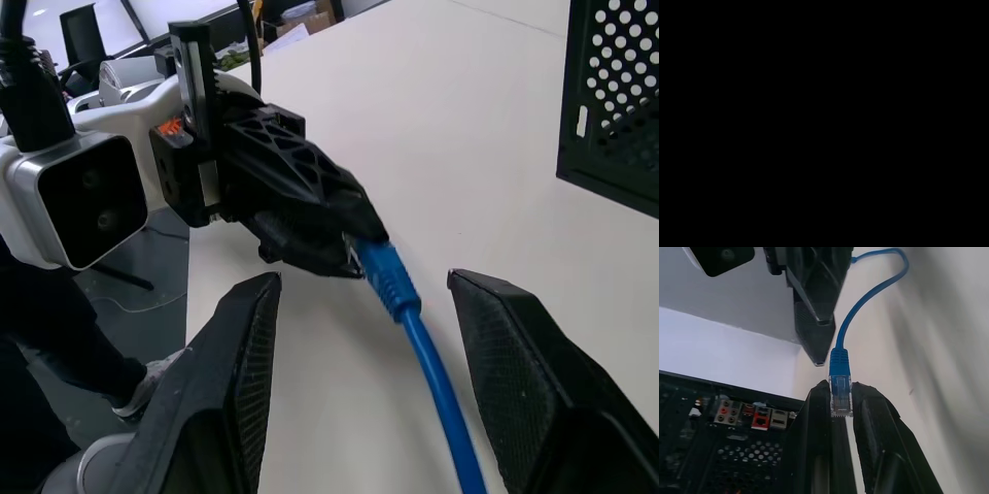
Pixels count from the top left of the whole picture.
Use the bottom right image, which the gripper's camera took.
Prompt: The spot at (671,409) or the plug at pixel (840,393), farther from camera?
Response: The more distant is the spot at (671,409).

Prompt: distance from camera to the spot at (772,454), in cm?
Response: Roughly 23.1 cm.

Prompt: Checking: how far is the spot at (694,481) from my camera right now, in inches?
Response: It's roughly 7.3 in from the lens.

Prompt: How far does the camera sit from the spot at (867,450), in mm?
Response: The spot at (867,450) sits about 69 mm away.

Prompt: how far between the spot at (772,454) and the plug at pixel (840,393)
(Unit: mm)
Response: 175 mm

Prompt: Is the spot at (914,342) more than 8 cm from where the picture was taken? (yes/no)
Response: yes

